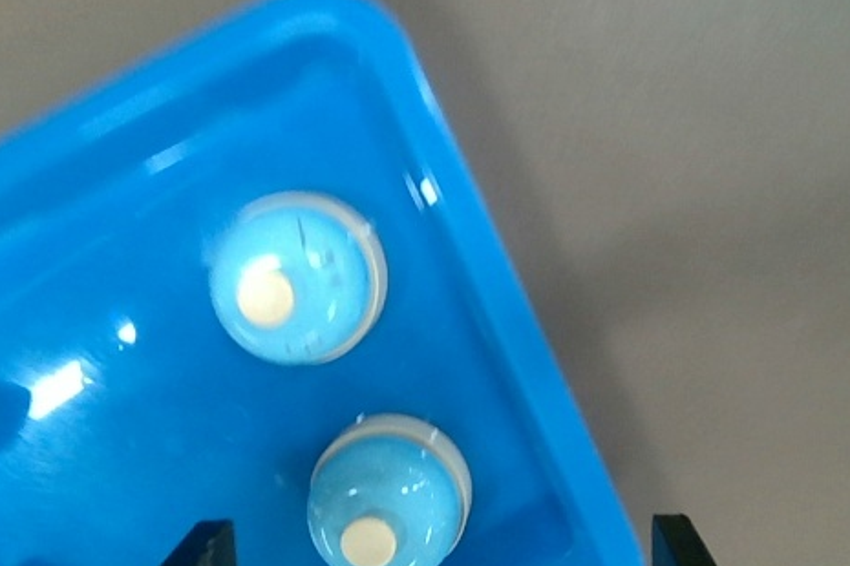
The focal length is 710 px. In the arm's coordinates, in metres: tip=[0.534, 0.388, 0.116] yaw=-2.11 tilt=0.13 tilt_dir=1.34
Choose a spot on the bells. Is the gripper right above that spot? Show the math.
Bells: pixel (295, 278)
Spot straight below the gripper: (498, 375)
Offset right in the image ~ -0.065 m
Offset up in the image ~ 0.046 m
Image right, in the arm's axes = (cos(yaw), sin(yaw)) = (cos(-2.11), sin(-2.11)) = (-0.513, -0.858)
Image up, in the arm's axes = (-sin(yaw), cos(yaw)) = (0.858, -0.513)
Move = offset right * image right + offset up * image up = -0.065 * (-0.513, -0.858) + 0.046 * (0.858, -0.513) = (0.073, 0.032) m
New position = tip + move = (0.534, 0.388) + (0.073, 0.032) = (0.607, 0.420) m
Distance to move = sqrt(0.073**2 + 0.032**2) = 0.080 m
Lined up (within 0.02 m)? 0.080 >= 0.02, so no
